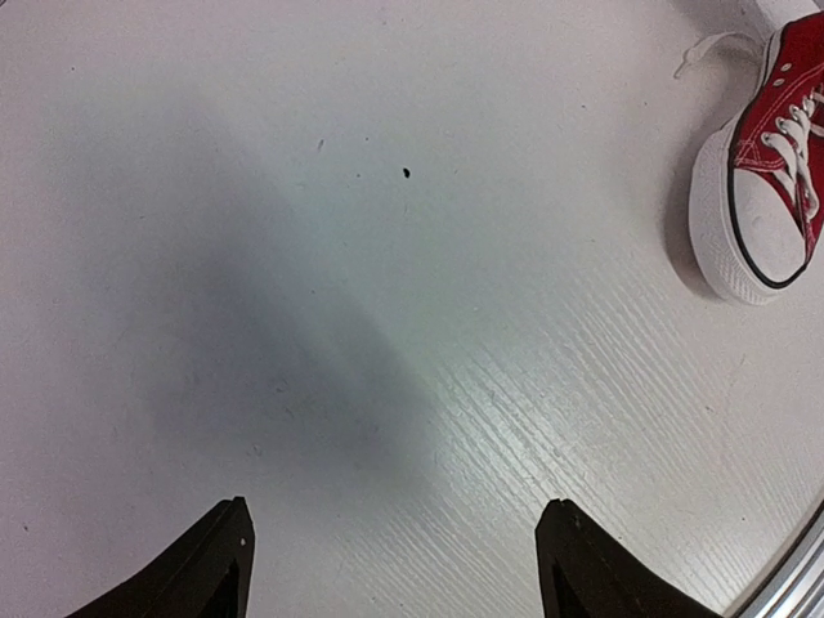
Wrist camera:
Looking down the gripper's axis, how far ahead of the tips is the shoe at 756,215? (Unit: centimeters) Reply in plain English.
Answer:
9.7 centimetres.
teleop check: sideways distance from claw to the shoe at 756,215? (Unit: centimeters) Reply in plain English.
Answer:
About 16.7 centimetres right, I think.
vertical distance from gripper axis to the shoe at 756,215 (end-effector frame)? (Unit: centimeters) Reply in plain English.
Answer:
5.6 centimetres up relative to the gripper axis.
